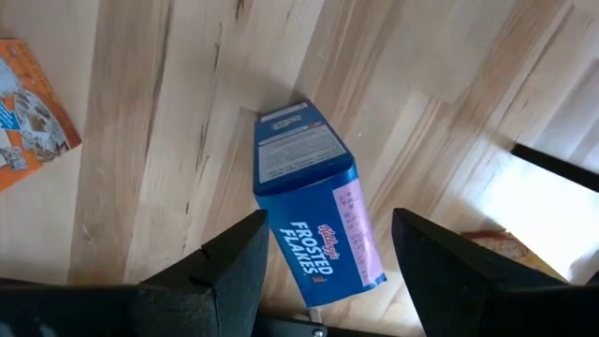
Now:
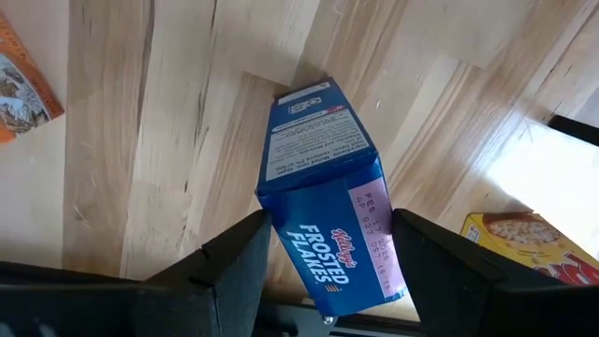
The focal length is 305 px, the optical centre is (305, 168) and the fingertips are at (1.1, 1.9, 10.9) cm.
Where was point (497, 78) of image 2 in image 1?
[464, 111]
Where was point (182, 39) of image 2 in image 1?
[189, 80]
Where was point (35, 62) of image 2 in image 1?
[59, 100]
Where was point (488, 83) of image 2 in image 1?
[456, 116]
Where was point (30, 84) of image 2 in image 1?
[55, 119]
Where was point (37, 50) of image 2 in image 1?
[62, 89]
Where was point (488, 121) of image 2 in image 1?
[458, 148]
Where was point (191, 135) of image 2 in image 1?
[193, 162]
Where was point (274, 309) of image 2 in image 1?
[268, 323]
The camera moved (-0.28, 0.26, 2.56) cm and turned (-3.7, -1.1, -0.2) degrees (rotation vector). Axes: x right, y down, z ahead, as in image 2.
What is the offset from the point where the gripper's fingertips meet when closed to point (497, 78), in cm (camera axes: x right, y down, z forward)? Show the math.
Match in image 1: (464, 111)
Lens distortion: small
Corrected for the turn = (464, 111) rotated by (3.7, 1.1, 0.2) degrees = (474, 90)
Shift in x = 474 - 497 = -23 px
Pixels from centre = 474 - 305 = 169 px
Depth = (focal length * move right - pixels from centre * move ahead) / shift = (305 * (-0.28) - 169 * 2.56) / (-23) = (-85.4 - 432.64) / (-23) = -518.04 / (-23) = 22.5 cm
Right of the camera ≈ 14.3 cm
Down from the camera ≈ -6.8 cm
From the fingertips = (right, down, depth) - fingertips = (14.3, -6.8, 22.5) - (1.1, 1.9, 10.9) = (13.2, -8.7, 11.6) cm
Is that point where the fingertips would close? no
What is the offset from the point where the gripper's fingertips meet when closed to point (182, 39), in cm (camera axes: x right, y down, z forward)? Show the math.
Match in image 1: (189, 80)
Lens distortion: small
Corrected for the turn = (189, 80) rotated by (3.7, 1.1, 0.2) degrees = (194, 59)
Shift in y = 59 - 39 = 20 px
Pixels from centre = 59 - 168 = -109 px
Depth = (focal length * move down - pixels from centre * move ahead) / shift = (305 * 0.26 - (-109) * 2.56) / 20 = (79.3 - (-279.04)) / 20 = 358.34 / 20 = 17.9 cm
Right of the camera ≈ -7.3 cm
Down from the camera ≈ -7.7 cm
From the fingertips = (right, down, depth) - fingertips = (-7.3, -7.7, 17.9) - (1.1, 1.9, 10.9) = (-8.4, -9.6, 7.0) cm
Is that point where the fingertips would close? no
